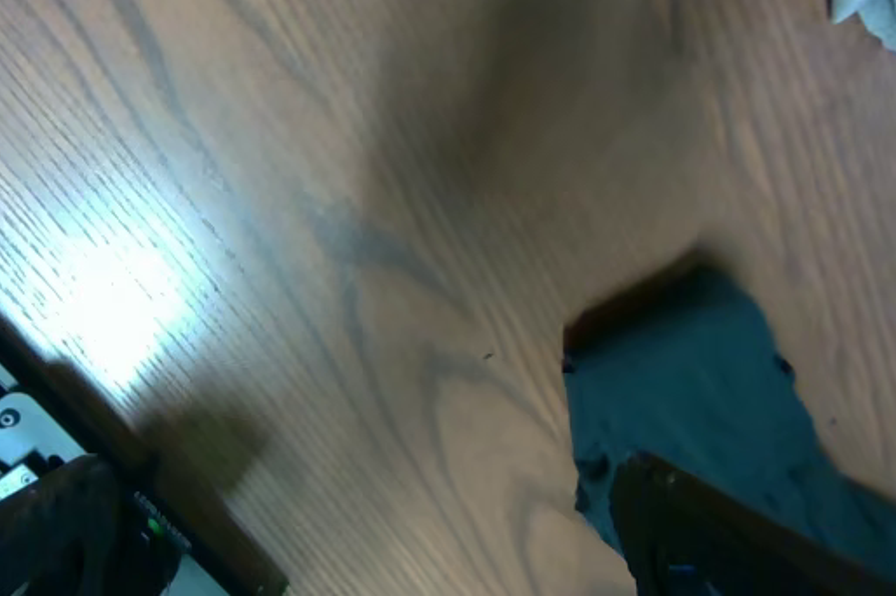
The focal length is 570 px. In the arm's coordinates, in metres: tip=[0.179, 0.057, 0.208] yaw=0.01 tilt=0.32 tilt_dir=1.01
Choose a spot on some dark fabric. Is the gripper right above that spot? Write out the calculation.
Dark fabric: pixel (682, 394)
Going straight down, the gripper lands at: (293, 268)
Error right in the picture ≈ 0.209 m
Error up in the picture ≈ -0.066 m
Picture right, in the arm's axes = (cos(yaw), sin(yaw)) = (cos(0.01), sin(0.01)) = (1.000, 0.010)
Picture up, in the arm's axes = (-sin(yaw), cos(yaw)) = (-0.010, 1.000)
Move = error right × picture right + error up × picture up = 0.209 × (1.000, 0.010) + (-0.066) × (-0.010, 1.000) = (0.210, -0.064) m
Target = tip + move = (0.179, 0.057) + (0.210, -0.064) = (0.389, -0.007) m
Length of the move = √(0.210² + (-0.064)²) = 0.220 m
Lined up (within 0.02 m)? 0.220 ≥ 0.02, so no
